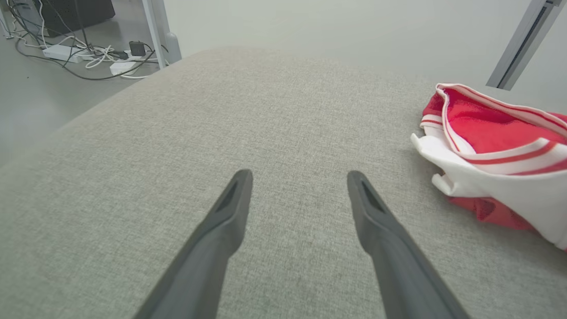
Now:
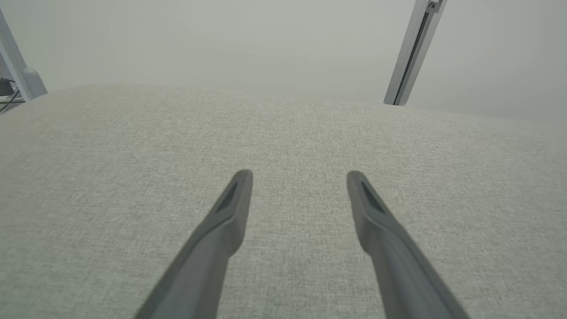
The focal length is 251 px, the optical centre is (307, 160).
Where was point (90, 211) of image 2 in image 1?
[286, 117]
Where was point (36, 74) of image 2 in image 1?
[175, 38]
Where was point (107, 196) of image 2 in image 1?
[294, 111]
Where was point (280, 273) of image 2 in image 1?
[426, 172]
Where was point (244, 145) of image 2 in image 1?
[379, 96]
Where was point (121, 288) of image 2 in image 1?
[322, 160]
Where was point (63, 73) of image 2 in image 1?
[195, 40]
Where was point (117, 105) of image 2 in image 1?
[272, 60]
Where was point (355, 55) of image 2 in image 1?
[458, 43]
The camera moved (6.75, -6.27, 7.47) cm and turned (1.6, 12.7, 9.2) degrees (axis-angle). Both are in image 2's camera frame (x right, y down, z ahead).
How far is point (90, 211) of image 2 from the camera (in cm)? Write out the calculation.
Same point in image 1: (286, 117)
Lens distortion: too large to triangulate
Depth by eye: about 16.8 cm
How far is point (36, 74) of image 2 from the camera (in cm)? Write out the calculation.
Same point in image 1: (175, 38)
Lens distortion: too large to triangulate
Depth by eye: about 66.4 cm
